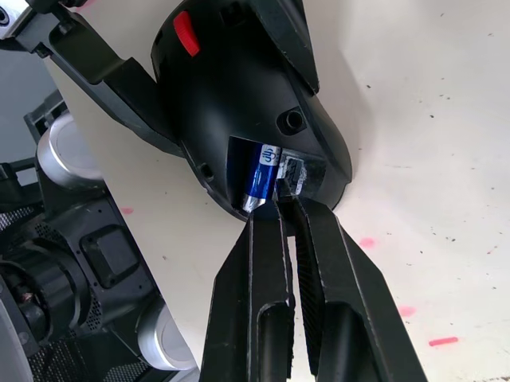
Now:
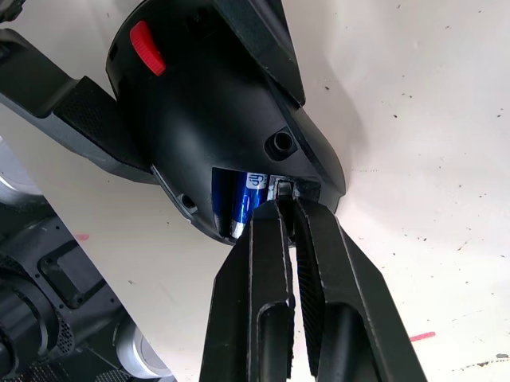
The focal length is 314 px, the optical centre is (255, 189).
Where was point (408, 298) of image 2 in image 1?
[432, 298]
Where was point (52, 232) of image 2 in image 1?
[95, 215]
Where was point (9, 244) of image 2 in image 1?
[57, 220]
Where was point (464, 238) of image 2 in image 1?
[494, 242]
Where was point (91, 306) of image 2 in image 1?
[121, 289]
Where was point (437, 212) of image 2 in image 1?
[468, 213]
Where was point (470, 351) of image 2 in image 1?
[495, 363]
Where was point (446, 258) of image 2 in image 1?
[474, 261]
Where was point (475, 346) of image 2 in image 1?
[501, 358]
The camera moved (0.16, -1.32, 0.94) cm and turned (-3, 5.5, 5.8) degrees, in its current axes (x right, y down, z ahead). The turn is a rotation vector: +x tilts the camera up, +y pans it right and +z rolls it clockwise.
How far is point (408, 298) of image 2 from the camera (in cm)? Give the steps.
Match in image 1: (432, 298)
Lens distortion: small
Corrected for the turn = (432, 298) rotated by (3, -5.5, -5.8) degrees = (401, 259)
Disparity in y = 259 − 298 = -39 px
Pixels from centre = 259 − 189 = 70 px
Depth = (focal length × move down − pixels from centre × move ahead) ÷ disparity = (314 × (-1.32) − 70 × 0.94) ÷ (-39) = (-414.48 − 65.8) ÷ (-39) = -480.28 ÷ (-39) = 12.3 cm
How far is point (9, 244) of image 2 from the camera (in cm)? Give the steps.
Match in image 1: (57, 220)
Lens distortion: too large to triangulate
Estimated depth ≈ 28.1 cm
